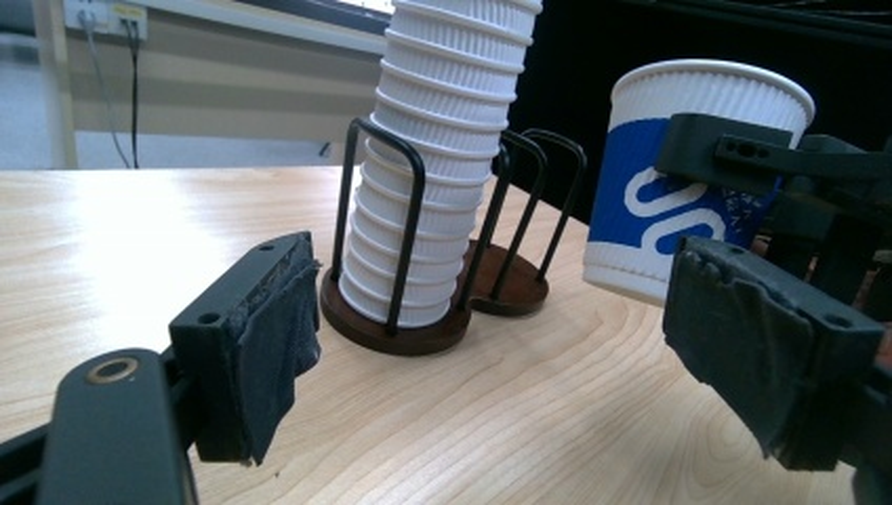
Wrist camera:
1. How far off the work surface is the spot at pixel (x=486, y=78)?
0.167 m
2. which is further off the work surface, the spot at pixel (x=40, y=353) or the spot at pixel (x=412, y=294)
The spot at pixel (x=412, y=294)
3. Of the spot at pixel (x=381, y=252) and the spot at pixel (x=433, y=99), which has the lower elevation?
The spot at pixel (x=381, y=252)
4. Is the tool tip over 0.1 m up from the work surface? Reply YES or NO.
YES
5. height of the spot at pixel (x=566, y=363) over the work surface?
0.000 m
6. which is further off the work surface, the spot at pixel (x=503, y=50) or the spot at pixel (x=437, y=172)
The spot at pixel (x=503, y=50)
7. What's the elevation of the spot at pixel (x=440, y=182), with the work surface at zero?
0.110 m
